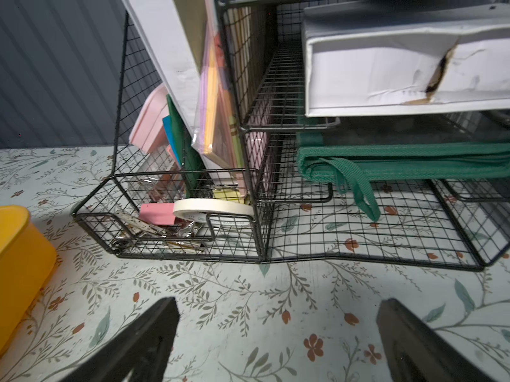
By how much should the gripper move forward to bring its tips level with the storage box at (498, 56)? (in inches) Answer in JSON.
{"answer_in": 2.9}
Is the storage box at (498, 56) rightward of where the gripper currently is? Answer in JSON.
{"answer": true}
